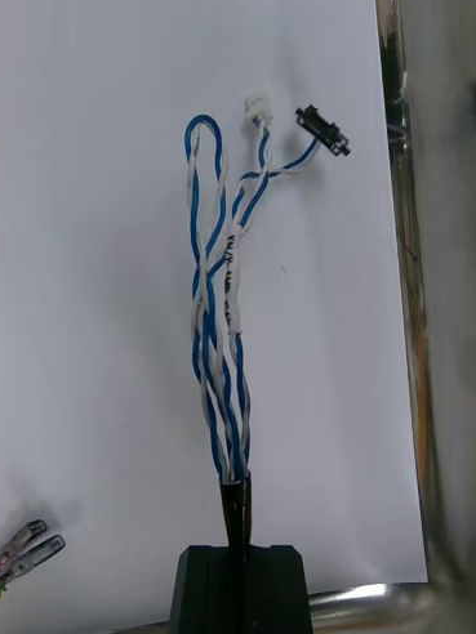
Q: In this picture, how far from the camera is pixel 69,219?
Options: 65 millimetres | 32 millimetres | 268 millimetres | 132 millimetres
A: 132 millimetres
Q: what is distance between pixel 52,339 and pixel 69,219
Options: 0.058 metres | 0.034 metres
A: 0.034 metres
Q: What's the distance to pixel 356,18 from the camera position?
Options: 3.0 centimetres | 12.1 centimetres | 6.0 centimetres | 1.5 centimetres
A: 12.1 centimetres
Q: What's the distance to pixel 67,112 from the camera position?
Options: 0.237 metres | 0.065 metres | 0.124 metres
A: 0.124 metres
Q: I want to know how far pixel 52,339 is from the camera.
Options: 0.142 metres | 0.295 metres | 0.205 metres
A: 0.142 metres
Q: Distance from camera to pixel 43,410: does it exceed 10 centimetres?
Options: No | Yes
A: Yes
